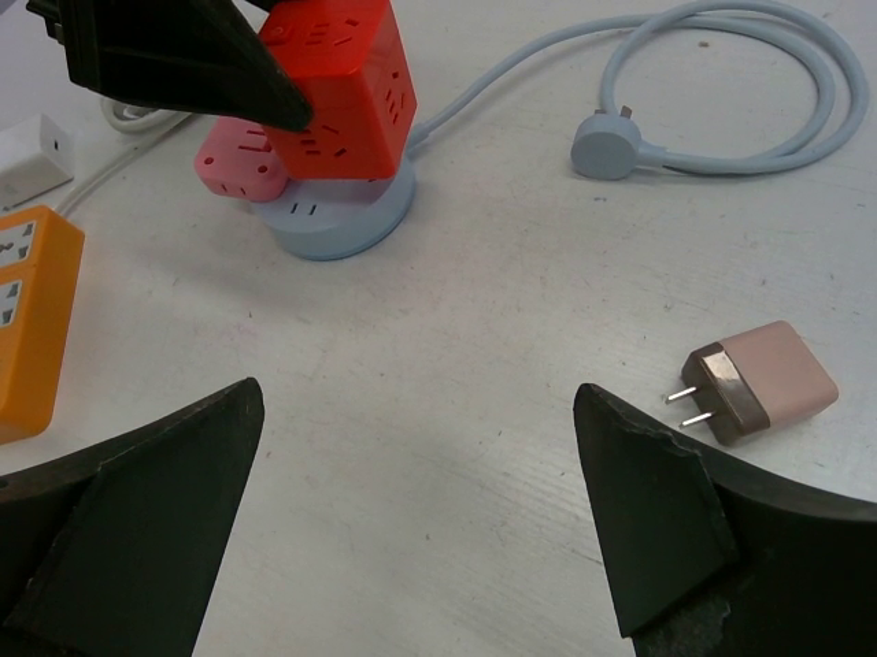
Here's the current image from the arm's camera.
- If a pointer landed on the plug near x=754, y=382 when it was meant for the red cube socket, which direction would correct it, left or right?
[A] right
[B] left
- B
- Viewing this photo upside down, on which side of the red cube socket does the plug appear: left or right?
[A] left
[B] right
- A
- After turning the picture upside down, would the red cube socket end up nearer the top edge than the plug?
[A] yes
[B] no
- B
